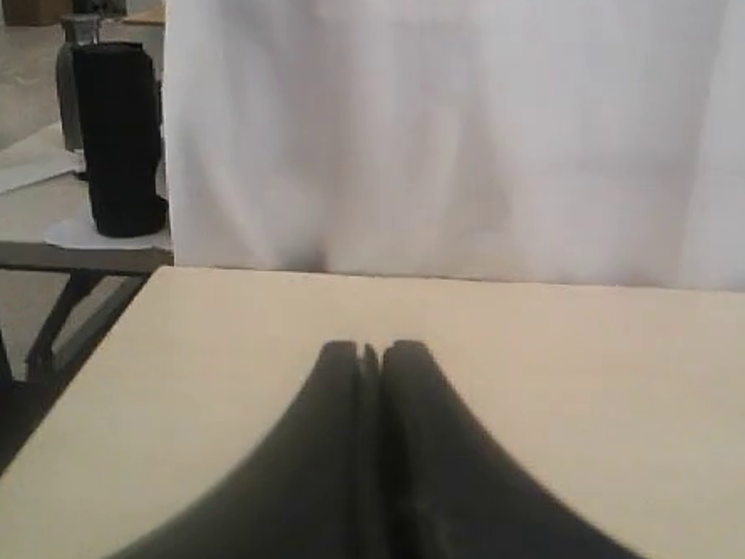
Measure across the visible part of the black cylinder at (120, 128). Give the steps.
Actual size ≈ 18.2 cm
Opposite edges: (111, 42), (133, 237)
Size in pixels = √((133 − 111)² + (237 − 42)²) = 196 px
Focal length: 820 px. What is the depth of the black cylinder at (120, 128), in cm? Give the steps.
Distance from the camera = focal length × actual size ÷ size in pixels = 820 × 18.2 ÷ 196 = 76.1 cm
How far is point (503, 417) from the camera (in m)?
0.51
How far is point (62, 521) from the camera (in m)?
0.42
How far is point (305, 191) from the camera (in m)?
0.66
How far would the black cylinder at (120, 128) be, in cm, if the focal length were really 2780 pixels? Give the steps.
Distance from the camera = focal length × actual size ÷ size in pixels = 2780 × 18.2 ÷ 196 = 258.1 cm
